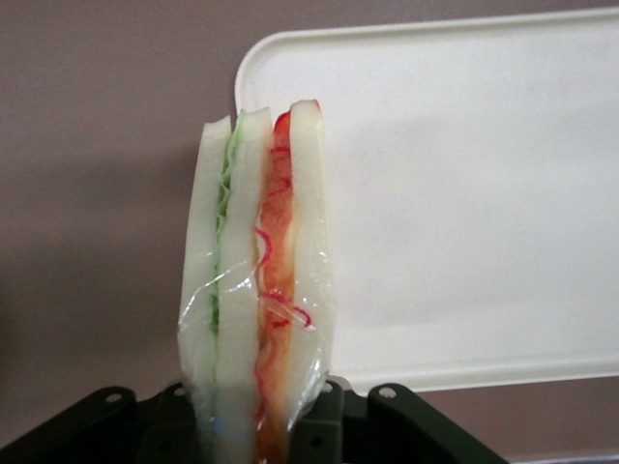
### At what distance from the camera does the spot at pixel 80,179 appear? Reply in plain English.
The depth of the spot at pixel 80,179 is 10.0 in.

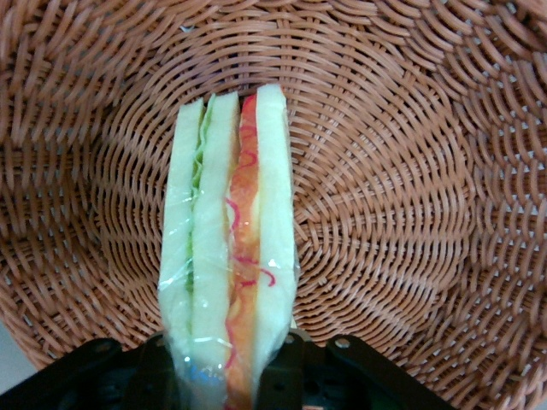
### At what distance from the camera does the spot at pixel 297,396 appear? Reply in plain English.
The depth of the spot at pixel 297,396 is 3.3 in.

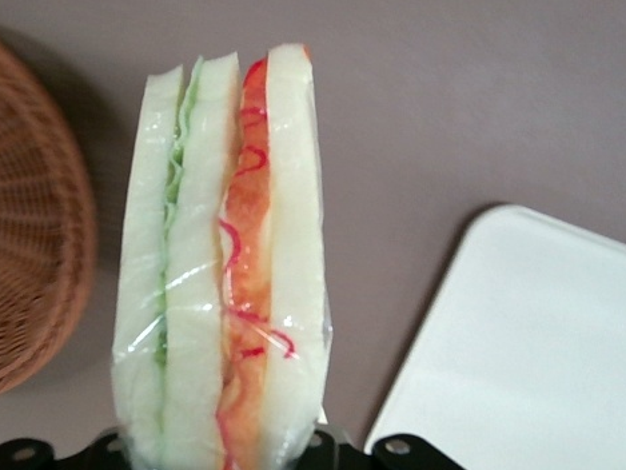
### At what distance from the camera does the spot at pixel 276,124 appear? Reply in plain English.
The depth of the spot at pixel 276,124 is 5.0 in.

